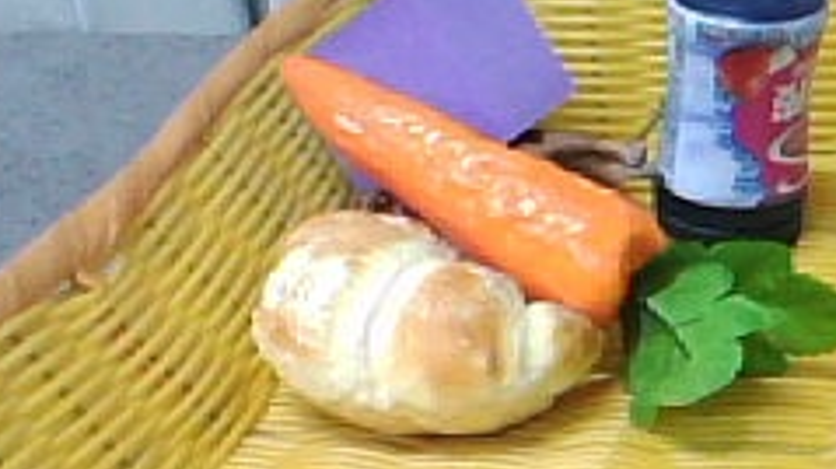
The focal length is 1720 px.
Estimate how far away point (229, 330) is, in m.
0.483
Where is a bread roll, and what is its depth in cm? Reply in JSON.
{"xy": [393, 334], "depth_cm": 42.8}
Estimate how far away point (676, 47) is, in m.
0.518
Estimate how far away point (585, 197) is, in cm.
47.4
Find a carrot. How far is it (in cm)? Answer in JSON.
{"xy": [571, 239], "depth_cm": 46.7}
